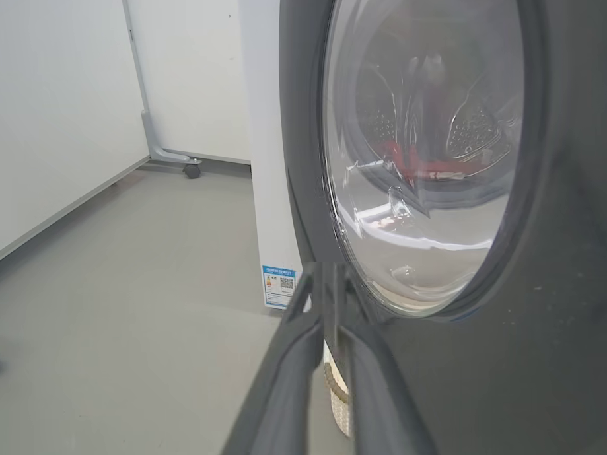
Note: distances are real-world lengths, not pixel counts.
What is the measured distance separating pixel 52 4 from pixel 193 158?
553mm

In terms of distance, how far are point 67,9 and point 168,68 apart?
0.281m

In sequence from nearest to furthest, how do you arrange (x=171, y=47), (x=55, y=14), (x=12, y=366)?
(x=12, y=366)
(x=55, y=14)
(x=171, y=47)

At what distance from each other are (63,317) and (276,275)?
0.434 meters

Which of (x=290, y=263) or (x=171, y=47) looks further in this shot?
(x=171, y=47)

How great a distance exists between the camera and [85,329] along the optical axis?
64.6 centimetres

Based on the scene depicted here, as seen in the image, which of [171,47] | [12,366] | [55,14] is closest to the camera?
[12,366]

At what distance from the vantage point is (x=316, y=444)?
476 millimetres

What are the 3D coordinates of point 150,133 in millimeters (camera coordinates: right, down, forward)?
(-522, -322, 1148)

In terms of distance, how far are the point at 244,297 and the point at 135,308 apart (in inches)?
8.58

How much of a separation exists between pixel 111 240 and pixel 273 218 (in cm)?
56.3

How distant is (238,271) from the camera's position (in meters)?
0.784

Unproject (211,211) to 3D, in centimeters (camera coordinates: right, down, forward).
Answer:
(-26.7, -4.6, 99.1)

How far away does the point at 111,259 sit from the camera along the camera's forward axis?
821mm

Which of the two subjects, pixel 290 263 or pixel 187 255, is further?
pixel 187 255

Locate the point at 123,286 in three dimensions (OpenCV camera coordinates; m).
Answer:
(-0.389, 0.130, 0.744)

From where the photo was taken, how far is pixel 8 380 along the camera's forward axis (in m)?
0.552

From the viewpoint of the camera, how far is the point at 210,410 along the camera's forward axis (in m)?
0.520

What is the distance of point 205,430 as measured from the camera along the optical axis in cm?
49.3

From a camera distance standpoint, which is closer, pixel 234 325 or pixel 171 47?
pixel 234 325

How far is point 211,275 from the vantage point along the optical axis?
77.4 cm

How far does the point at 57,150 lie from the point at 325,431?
0.884m

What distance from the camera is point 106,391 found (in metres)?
0.544
